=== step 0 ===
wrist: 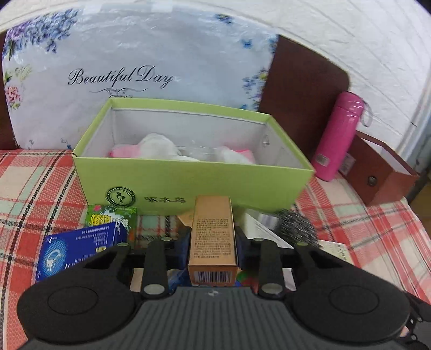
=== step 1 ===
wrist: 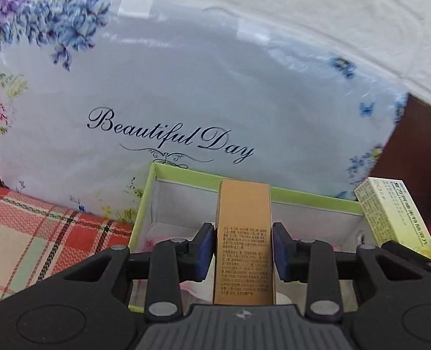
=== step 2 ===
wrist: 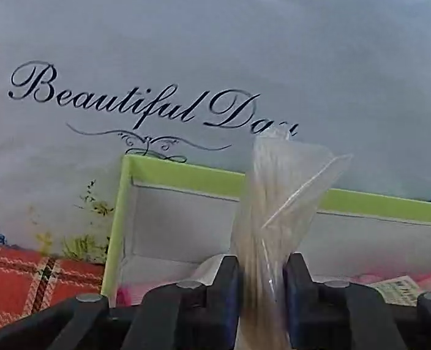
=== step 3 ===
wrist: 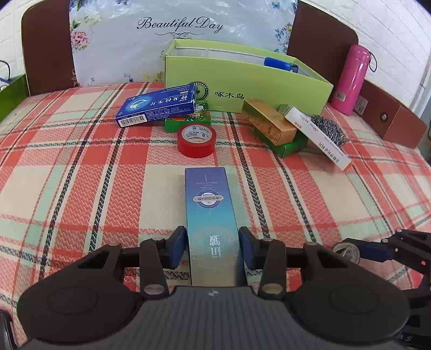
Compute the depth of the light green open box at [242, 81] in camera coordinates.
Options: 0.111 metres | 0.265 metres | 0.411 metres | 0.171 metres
0.265 metres
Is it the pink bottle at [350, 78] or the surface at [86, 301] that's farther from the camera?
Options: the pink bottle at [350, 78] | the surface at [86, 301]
the pink bottle at [350, 78]
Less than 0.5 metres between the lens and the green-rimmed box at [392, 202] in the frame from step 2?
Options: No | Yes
Yes
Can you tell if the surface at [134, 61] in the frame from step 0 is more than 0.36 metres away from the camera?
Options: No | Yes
No
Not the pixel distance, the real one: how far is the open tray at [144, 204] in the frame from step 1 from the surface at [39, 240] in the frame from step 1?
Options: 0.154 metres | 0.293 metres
0.154 metres
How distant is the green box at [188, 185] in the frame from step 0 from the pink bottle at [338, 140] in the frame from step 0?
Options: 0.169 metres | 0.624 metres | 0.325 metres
0.325 metres
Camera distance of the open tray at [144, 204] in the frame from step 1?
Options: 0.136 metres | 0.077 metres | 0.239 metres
0.239 metres
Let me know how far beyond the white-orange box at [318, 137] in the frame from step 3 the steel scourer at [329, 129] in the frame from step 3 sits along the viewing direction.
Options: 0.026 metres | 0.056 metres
0.056 metres
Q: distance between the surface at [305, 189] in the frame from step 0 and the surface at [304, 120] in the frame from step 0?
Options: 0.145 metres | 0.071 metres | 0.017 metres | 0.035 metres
0.145 metres
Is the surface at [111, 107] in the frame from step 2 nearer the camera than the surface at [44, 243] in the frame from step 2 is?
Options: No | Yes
Yes
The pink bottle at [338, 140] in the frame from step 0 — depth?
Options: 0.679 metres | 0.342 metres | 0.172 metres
0.342 metres
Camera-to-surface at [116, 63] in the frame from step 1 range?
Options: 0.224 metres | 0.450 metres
0.224 metres
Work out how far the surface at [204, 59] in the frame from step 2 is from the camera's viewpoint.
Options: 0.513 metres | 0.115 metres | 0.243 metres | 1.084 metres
0.243 metres
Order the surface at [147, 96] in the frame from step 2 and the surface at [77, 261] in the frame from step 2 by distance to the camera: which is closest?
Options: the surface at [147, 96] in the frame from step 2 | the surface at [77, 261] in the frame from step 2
the surface at [147, 96] in the frame from step 2
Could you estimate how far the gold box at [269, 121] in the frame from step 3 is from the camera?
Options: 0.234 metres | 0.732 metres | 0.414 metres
0.234 metres
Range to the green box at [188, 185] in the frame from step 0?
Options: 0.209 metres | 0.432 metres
0.209 metres
